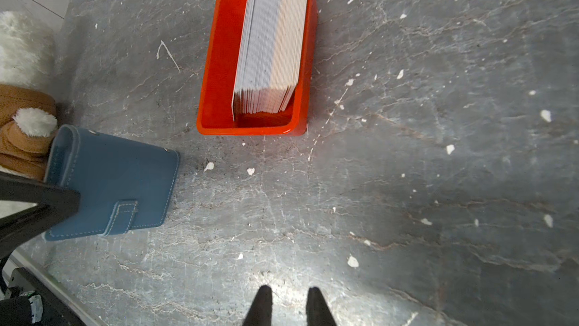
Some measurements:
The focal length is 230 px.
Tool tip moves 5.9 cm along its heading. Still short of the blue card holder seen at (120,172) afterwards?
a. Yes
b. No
a. Yes
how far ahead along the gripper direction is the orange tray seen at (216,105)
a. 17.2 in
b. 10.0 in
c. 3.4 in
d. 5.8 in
d. 5.8 in
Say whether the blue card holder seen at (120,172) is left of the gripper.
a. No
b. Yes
b. Yes
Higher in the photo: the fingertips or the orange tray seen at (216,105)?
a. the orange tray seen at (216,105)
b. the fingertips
a. the orange tray seen at (216,105)
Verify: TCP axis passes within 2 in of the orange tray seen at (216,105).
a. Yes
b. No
b. No
